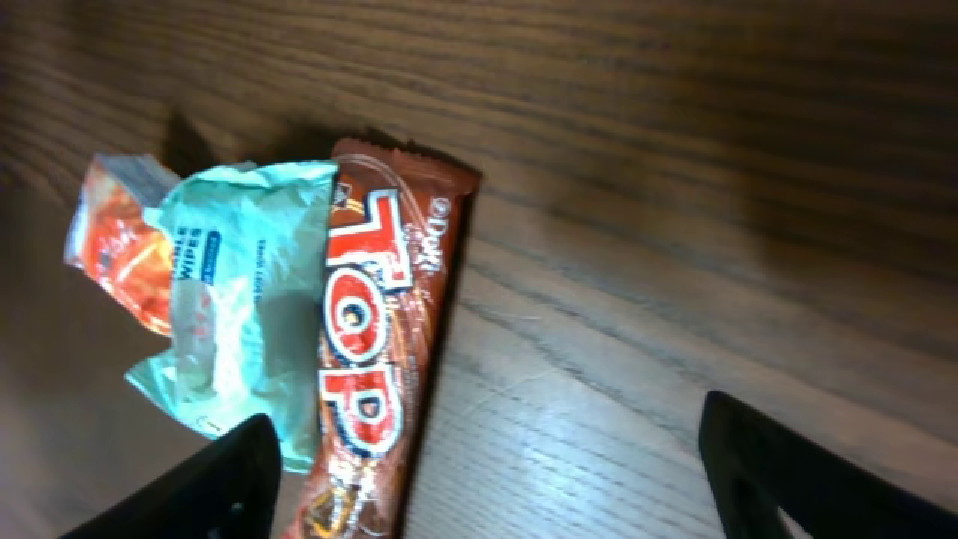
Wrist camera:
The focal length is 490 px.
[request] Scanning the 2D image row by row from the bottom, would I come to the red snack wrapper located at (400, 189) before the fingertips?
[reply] No.
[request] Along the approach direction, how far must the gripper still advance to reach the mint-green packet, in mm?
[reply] About 79 mm along the axis.
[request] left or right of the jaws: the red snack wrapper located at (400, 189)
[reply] Hmm, left.
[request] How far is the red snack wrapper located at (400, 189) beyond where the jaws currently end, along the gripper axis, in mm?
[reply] Around 80 mm forward.
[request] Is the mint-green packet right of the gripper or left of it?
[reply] It's left for the mint-green packet.
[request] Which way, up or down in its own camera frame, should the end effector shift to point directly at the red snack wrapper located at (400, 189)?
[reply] Nudge it up.
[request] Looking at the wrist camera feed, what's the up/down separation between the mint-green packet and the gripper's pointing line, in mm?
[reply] Jog 20 mm up.
